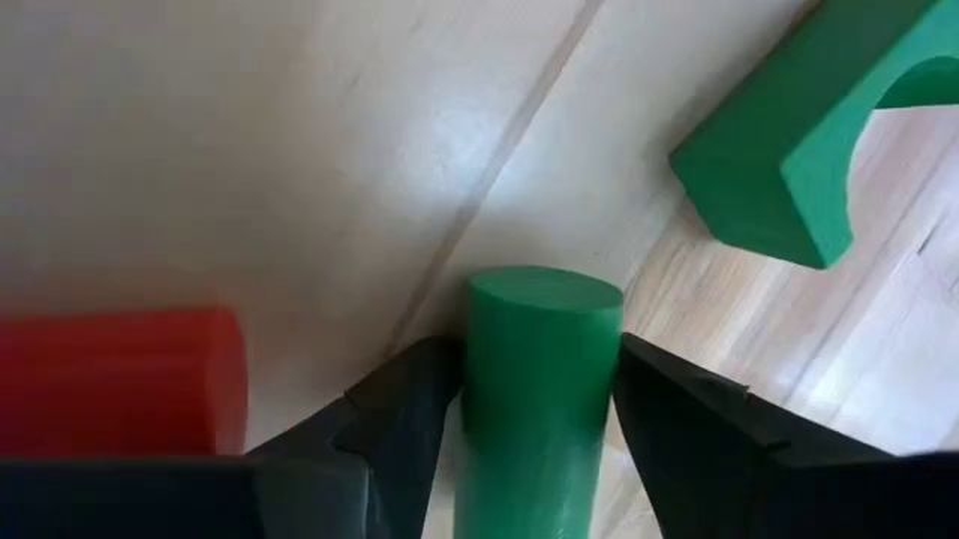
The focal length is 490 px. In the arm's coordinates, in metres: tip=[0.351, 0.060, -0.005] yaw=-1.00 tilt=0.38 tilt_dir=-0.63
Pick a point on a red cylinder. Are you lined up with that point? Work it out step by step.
Red cylinder: at (113, 381)
Going straight down, the gripper lands at: (537, 353)
Gap right in the image ≈ -0.072 m
Gap up in the image ≈ 0.013 m (measured in the arm's xy plane; from this camera angle, the point appears below the landing spot)
Image right, in the arm's axes = (cos(yaw), sin(yaw)) = (cos(-1.00), sin(-1.00)) = (0.540, -0.841)
Image up, in the arm's axes = (-sin(yaw), cos(yaw)) = (0.841, 0.540)
Move = gap right × image right + gap up × image up = -0.072 × (0.540, -0.841) + 0.013 × (0.841, 0.540) = (-0.028, 0.068) m
Goal = tip + move = (0.351, 0.060) + (-0.028, 0.068) = (0.323, 0.128) m
Distance to move = √((-0.028)² + 0.068²) = 0.074 m
Lined up (within 0.02 m)? 0.074 ≥ 0.02, so no
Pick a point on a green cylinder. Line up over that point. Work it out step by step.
Green cylinder: at (540, 376)
Going straight down, the gripper lands at: (537, 353)
Gap right in the image ≈ -0.011 m
Gap up in the image ≈ 0.006 m (measured in the arm's xy plane; from this camera angle, the point appears below the landing spot)
Image right, in the arm's axes = (cos(yaw), sin(yaw)) = (cos(-1.00), sin(-1.00)) = (0.540, -0.841)
Image up, in the arm's axes = (-sin(yaw), cos(yaw)) = (0.841, 0.540)
Move = gap right × image right + gap up × image up = -0.011 × (0.540, -0.841) + 0.006 × (0.841, 0.540) = (-0.001, 0.012) m
Goal = tip + move = (0.351, 0.060) + (-0.001, 0.012) = (0.350, 0.072) m
Distance to move = √((-0.001)² + 0.012²) = 0.012 m
Lined up already (within 0.02 m)? 0.012 < 0.02, so yes
